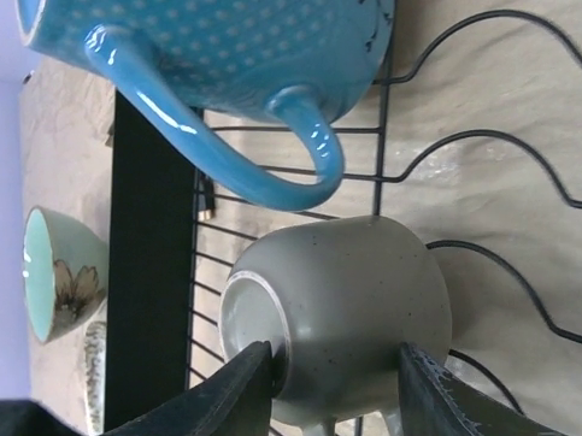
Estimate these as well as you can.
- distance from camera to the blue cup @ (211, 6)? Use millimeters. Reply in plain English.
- The depth of the blue cup @ (211, 6) is 148 millimeters.
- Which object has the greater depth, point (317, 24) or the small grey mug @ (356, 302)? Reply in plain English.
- Looking at point (317, 24) and the small grey mug @ (356, 302), the one further back is point (317, 24).
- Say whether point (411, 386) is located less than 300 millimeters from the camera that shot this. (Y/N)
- Y.
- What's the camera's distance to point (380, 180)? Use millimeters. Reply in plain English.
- Looking through the camera, point (380, 180) is about 190 millimeters away.
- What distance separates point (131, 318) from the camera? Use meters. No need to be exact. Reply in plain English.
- The estimated depth of point (131, 318) from the camera is 0.30 meters.
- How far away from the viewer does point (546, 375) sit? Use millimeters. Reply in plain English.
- The camera is separated from point (546, 375) by 141 millimeters.
